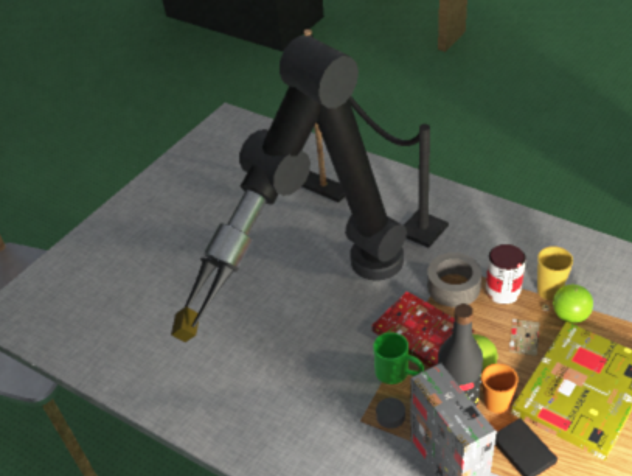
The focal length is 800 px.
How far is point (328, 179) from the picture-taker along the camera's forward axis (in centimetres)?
196.0

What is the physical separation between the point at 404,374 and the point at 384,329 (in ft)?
0.385

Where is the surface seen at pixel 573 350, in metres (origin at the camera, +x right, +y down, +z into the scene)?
(0.497, 0.217, 1.507)

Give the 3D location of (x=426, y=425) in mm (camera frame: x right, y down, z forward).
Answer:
(185, 315, 1323)

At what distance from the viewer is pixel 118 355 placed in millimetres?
1640

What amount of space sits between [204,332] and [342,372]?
0.310m

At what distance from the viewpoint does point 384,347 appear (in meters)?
1.544

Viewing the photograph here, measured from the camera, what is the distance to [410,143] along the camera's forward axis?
1.669 m

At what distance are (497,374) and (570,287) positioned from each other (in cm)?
26.0

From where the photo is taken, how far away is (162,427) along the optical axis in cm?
150.6

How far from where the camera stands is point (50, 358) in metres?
1.651

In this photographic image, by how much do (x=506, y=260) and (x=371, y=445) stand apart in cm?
46.0

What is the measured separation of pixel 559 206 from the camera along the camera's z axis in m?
2.821

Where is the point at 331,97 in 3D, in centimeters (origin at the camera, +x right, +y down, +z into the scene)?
(2.6, -22.9, 131.7)

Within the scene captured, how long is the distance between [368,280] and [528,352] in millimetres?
378

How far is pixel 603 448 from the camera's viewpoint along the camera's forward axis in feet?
4.433

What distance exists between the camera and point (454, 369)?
1.306m
